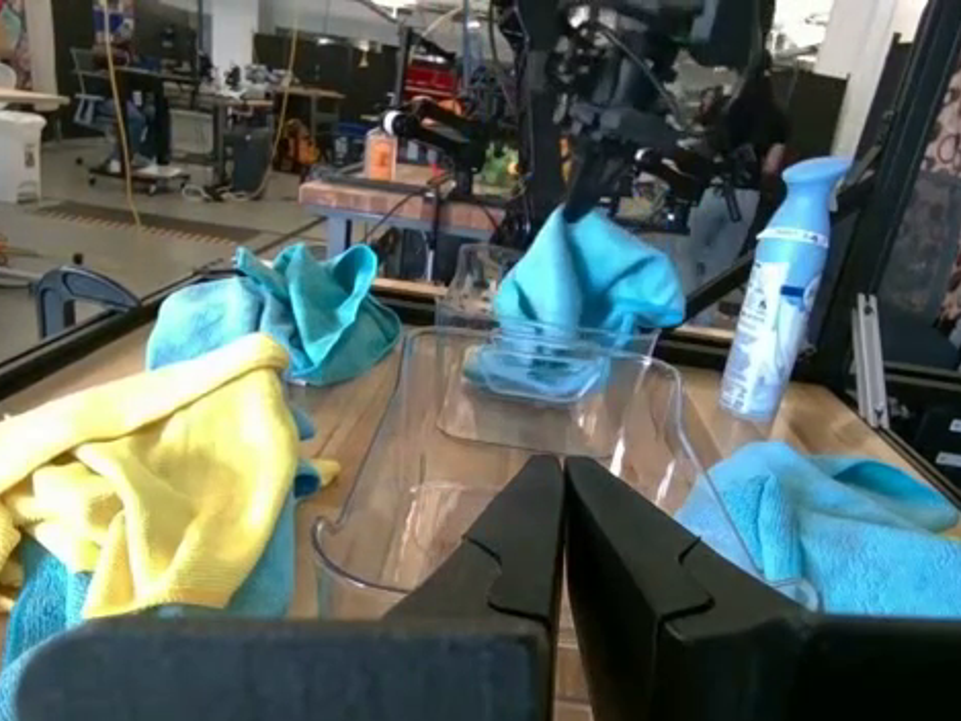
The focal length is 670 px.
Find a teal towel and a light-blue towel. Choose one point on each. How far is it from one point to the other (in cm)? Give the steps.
Teal towel: pixel (300, 300), depth ≈ 58.5 cm
Light-blue towel: pixel (591, 283), depth ≈ 58.3 cm
Offset in the image plane ≈ 25.7 cm
Depth offset = 58.5 - 58.3 = 0.2 cm
Total distance = sqrt(offset in the image plane^2 + depth offset^2) = sqrt(25.7^2 + 0.2^2) = 25.7 cm
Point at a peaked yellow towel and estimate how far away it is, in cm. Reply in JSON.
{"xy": [140, 472], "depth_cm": 31.3}
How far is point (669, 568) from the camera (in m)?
0.068
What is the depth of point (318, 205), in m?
1.795
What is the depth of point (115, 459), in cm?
31.2
